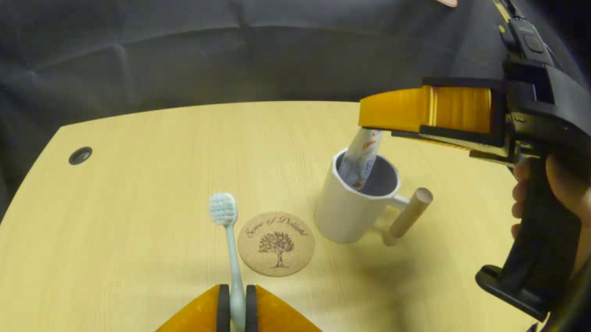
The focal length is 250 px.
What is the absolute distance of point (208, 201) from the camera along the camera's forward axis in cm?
31.2

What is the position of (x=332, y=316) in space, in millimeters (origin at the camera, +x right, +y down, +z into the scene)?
(50, 180, 221)

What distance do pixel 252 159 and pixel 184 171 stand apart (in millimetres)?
110

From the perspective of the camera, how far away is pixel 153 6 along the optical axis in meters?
0.41

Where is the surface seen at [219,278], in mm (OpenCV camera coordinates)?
(-77, 140, 234)

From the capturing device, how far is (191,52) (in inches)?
20.67

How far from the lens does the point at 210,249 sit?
25.9cm

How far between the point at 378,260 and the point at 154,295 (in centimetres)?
27.1

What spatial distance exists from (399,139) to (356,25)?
35.9 centimetres

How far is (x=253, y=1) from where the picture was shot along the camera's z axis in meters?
0.47

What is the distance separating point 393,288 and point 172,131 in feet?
1.53

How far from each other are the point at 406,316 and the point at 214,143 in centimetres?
41.9

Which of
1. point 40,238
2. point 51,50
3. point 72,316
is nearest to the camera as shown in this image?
point 72,316

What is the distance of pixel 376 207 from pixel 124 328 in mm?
306

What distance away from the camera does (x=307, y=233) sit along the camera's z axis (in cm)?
29.4

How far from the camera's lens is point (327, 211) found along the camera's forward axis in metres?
0.28

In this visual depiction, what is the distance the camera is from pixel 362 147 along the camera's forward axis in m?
0.24

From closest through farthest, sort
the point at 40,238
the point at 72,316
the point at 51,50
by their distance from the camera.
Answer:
the point at 72,316, the point at 40,238, the point at 51,50

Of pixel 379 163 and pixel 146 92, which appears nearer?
pixel 379 163

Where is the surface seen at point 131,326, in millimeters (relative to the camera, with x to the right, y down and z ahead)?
(-158, 192, 161)

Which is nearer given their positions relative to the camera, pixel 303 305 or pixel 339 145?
pixel 303 305

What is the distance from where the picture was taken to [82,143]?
366mm

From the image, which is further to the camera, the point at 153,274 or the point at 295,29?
the point at 295,29
